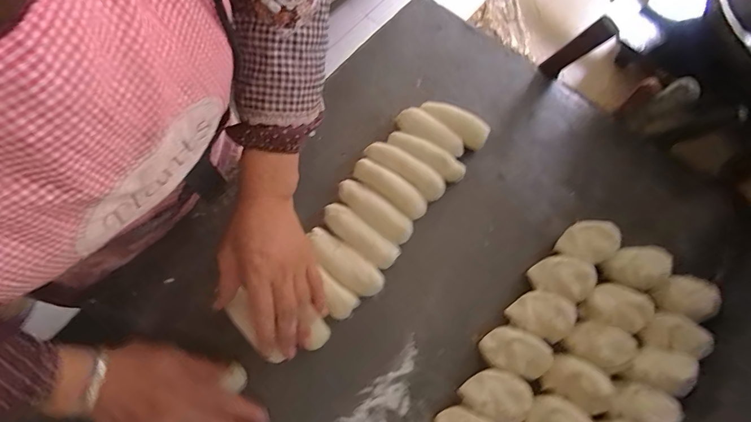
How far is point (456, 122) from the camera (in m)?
0.550
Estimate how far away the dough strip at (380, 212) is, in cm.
50.7
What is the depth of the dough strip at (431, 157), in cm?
53.7
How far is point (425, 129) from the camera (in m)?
0.543
